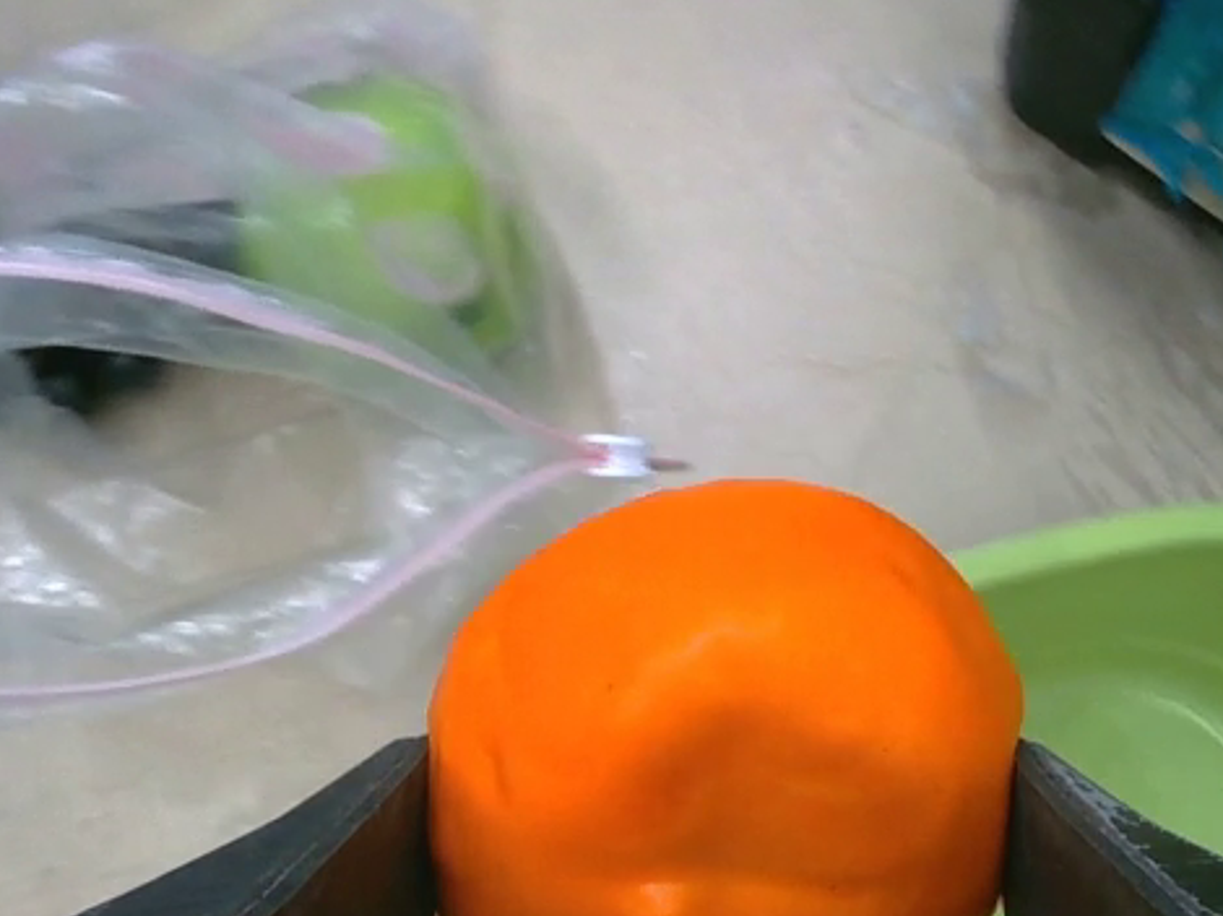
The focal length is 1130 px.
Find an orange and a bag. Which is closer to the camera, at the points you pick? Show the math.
Orange: at (727, 701), depth: about 12.0 cm
Bag: at (14, 558), depth: about 33.6 cm
Comparison: 12.0 < 33.6
Closer to the camera: orange
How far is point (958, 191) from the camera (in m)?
0.353
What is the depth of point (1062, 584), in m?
0.249
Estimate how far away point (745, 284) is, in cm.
34.8
